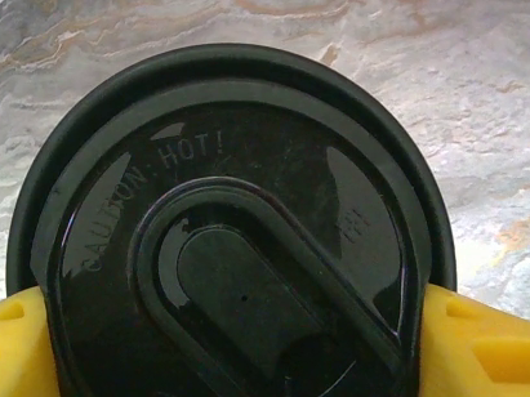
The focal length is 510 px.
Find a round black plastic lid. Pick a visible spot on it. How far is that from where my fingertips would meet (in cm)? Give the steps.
Where the fingertips would meet: pixel (231, 322), depth ~ 9.3 cm
Round black plastic lid: pixel (231, 228), depth ~ 8.5 cm
Forward = object depth - fingertip depth = 8.5 - 9.3 = -0.8 cm
Right of the fingertips ~ 0.0 cm
Down from the fingertips ~ -1.9 cm
Distance = sqrt(forward**2 + right**2 + down**2) = sqrt((-0.8)**2 + 0.0**2 + (-1.9)**2) = 2.1 cm
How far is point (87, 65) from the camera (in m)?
0.23
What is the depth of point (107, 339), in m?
0.08
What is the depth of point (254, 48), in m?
0.10
